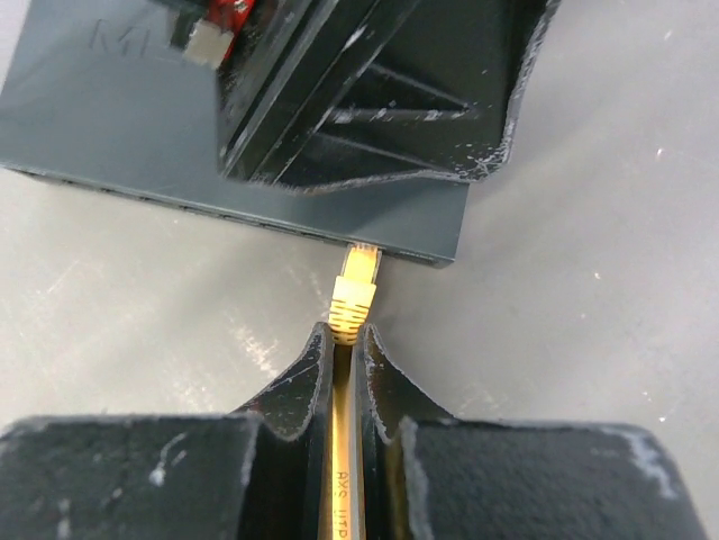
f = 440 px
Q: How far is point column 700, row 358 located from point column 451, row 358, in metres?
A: About 0.090m.
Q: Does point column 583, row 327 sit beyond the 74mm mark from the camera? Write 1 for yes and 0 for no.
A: 1
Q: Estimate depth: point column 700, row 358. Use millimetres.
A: About 156mm.
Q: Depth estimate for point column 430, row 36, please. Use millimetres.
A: About 82mm.
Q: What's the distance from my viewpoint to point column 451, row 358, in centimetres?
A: About 15.9cm.
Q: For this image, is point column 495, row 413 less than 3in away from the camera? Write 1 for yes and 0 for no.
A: 0
